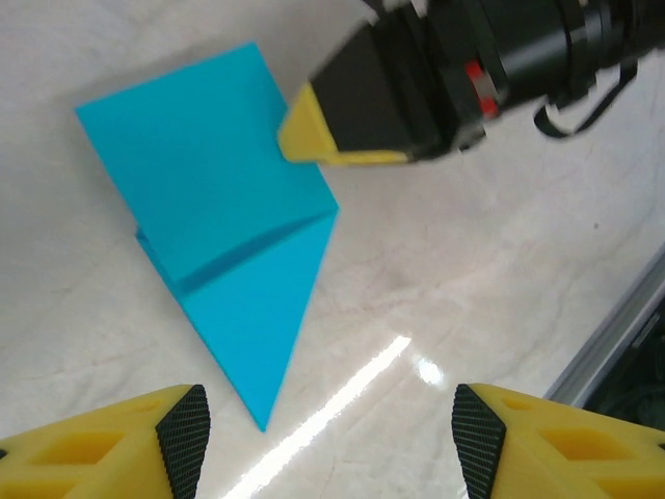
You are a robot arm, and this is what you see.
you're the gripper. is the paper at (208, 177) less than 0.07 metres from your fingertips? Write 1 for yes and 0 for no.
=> 0
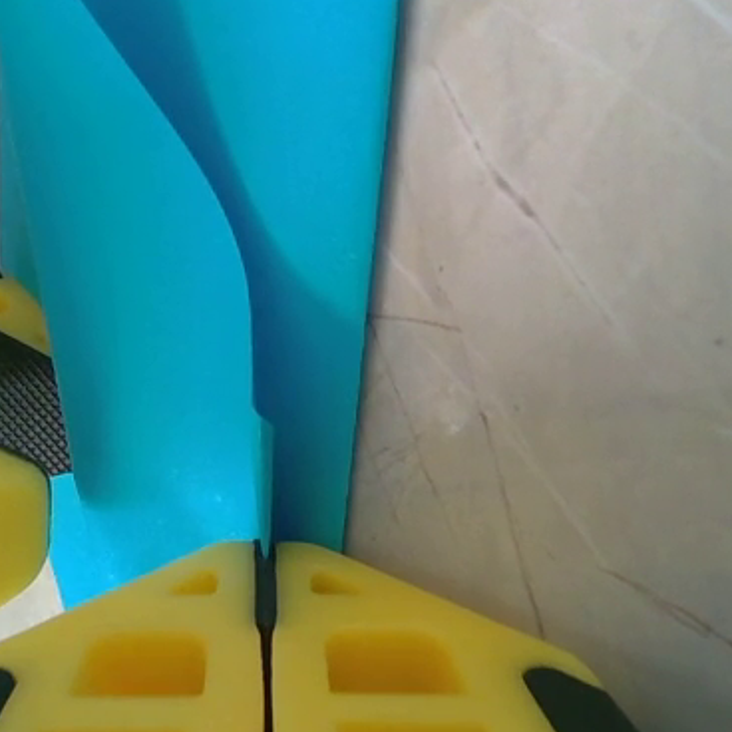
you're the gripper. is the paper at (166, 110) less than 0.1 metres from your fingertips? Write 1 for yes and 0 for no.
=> 1
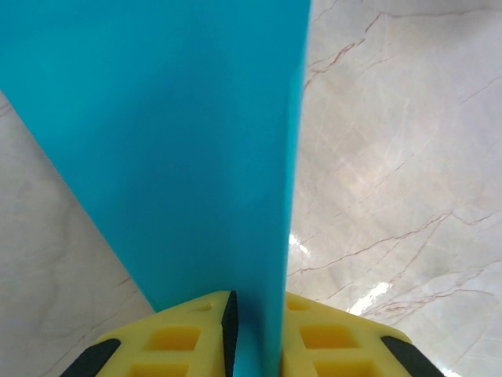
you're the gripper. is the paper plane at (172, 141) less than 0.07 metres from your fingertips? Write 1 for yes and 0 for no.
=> 1
